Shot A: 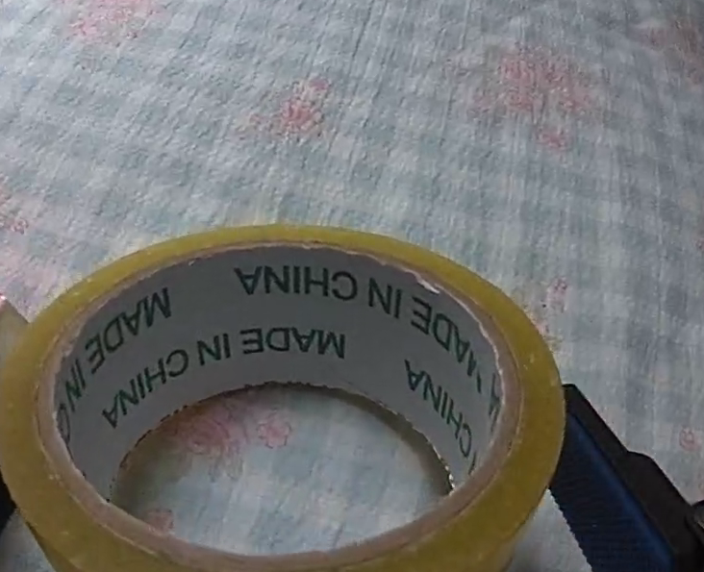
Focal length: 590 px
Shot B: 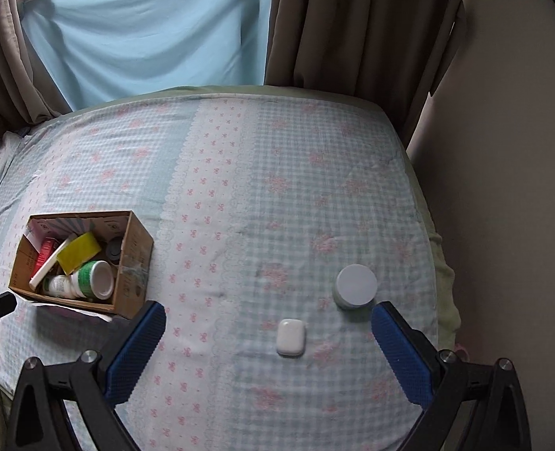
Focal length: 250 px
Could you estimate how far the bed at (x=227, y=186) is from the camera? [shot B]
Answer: 45.1 cm.
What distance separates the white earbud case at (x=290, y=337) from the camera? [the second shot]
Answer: 32.1 cm.
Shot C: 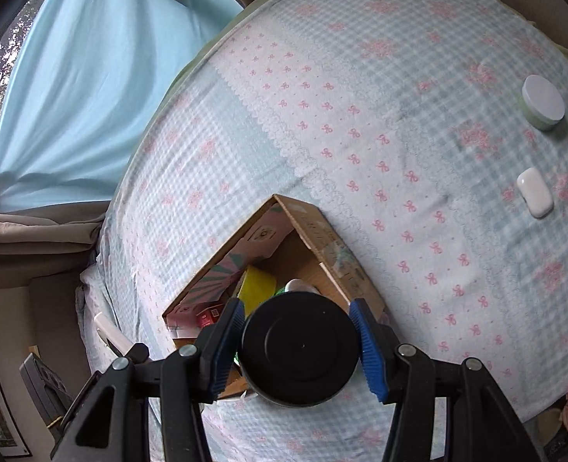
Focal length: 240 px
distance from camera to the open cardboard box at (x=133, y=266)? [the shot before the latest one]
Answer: 31.3 cm.
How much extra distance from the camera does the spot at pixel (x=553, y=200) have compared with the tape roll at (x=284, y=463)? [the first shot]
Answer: 3.9 cm.
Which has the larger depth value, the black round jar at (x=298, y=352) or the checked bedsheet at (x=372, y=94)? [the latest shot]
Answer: The checked bedsheet.
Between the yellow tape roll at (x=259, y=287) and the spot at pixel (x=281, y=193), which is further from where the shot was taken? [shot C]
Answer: The spot at pixel (x=281, y=193).
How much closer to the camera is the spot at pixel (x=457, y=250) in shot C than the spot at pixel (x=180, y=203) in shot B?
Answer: 22.0 cm.
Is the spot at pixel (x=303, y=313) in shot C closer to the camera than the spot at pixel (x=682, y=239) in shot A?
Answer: Yes.
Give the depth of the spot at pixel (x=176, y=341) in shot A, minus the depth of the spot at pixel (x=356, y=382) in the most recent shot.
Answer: -14.8 cm.
